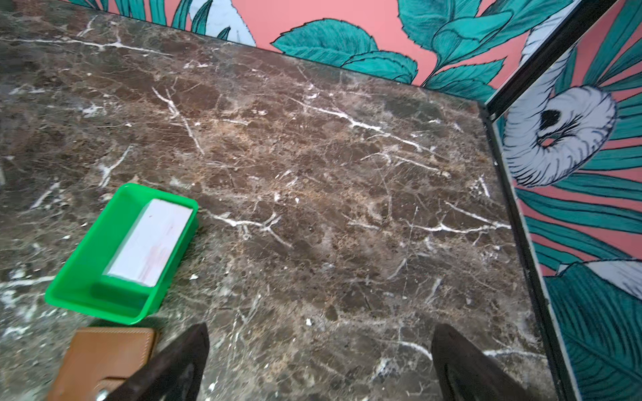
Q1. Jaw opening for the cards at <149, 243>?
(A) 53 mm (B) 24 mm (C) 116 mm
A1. (A)

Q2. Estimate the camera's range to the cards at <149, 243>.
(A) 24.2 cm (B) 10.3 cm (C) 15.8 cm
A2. (A)

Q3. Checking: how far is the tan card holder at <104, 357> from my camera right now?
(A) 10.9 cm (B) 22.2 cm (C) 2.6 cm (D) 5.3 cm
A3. (B)

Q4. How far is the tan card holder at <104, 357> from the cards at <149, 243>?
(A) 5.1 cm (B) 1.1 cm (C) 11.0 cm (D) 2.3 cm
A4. (C)

